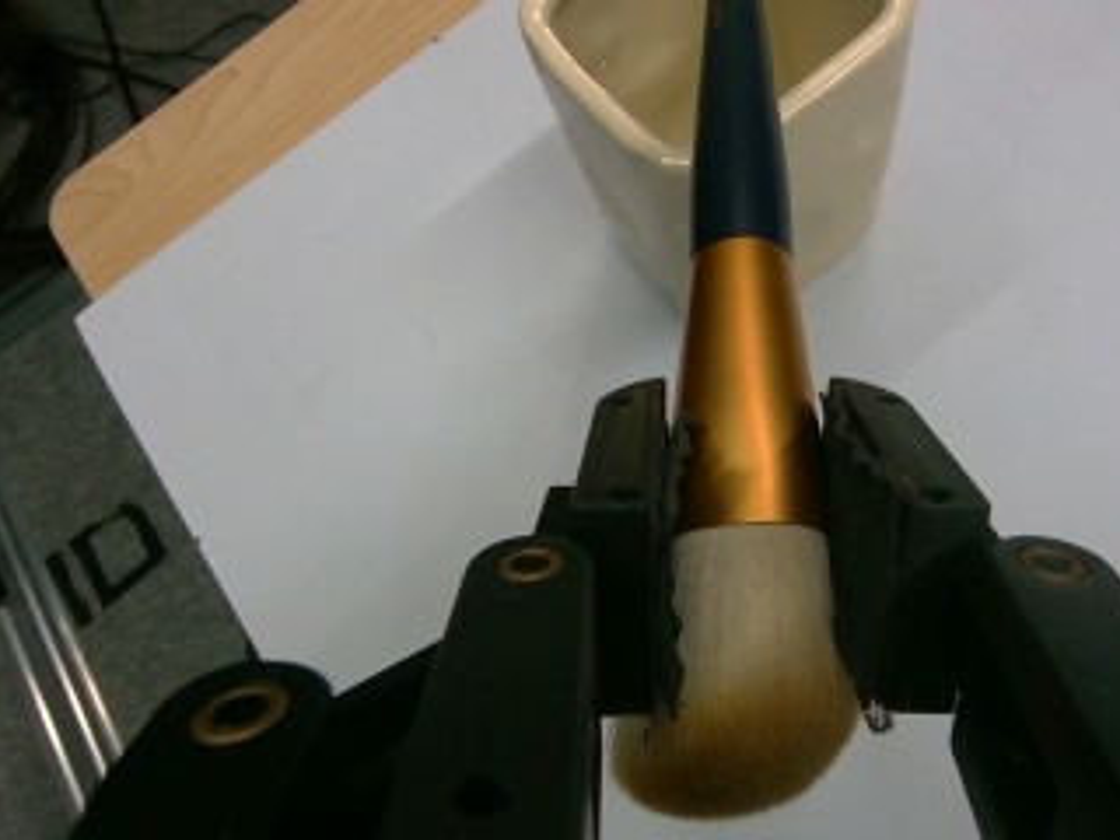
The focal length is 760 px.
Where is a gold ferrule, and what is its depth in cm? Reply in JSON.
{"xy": [743, 393], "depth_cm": 9.9}
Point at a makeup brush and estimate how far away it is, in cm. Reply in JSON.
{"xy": [729, 757], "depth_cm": 8.1}
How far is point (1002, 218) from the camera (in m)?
0.27
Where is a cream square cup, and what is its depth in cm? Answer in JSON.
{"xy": [617, 47], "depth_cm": 23.1}
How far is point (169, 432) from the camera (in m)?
0.30
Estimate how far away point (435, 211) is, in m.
0.31
